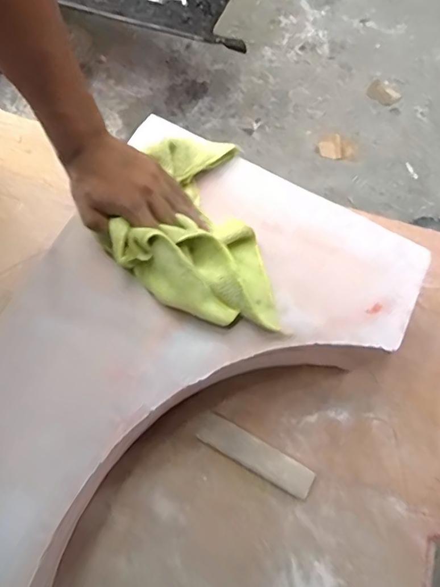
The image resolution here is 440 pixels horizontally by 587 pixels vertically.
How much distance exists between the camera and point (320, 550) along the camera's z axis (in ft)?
1.787

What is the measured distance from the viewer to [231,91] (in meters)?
1.142

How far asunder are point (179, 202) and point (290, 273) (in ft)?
0.491

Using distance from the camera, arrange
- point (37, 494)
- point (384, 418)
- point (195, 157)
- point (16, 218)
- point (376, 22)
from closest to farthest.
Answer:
point (37, 494), point (195, 157), point (384, 418), point (16, 218), point (376, 22)

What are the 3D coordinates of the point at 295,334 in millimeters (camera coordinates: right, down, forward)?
(82, 44, 492)

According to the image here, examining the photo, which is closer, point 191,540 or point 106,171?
point 106,171

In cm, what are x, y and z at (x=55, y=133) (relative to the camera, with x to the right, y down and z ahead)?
(-15.9, -15.5, 43.6)

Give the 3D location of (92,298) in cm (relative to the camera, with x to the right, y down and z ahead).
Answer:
(-13.8, 0.5, 49.0)

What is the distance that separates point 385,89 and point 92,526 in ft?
3.855

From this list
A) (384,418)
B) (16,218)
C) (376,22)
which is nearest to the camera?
(384,418)

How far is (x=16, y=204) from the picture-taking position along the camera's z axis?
677 millimetres

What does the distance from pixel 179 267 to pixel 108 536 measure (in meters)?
0.333

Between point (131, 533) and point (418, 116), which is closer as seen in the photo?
point (131, 533)

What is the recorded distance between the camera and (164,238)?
445 millimetres

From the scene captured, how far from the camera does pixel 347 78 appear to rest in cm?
118.0

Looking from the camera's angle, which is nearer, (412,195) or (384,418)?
(384,418)

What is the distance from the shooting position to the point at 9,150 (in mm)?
711

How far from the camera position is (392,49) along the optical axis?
1.221m

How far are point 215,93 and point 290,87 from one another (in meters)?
0.198

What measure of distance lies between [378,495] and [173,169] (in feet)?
1.547

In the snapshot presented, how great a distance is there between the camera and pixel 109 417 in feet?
1.450

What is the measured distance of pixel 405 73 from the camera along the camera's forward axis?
1.191 metres

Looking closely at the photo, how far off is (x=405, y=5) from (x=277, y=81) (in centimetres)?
48.2
